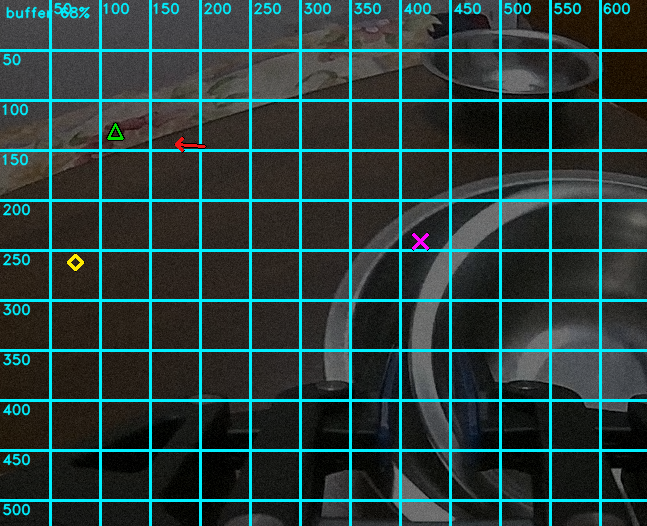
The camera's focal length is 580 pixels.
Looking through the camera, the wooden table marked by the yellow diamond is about 12.9 in away.
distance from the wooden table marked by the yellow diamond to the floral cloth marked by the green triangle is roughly 35.8 in
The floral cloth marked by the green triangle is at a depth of 45.1 in.
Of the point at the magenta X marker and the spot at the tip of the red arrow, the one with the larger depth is the spot at the tip of the red arrow.
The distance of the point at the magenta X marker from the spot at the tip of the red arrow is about 11.3 in.
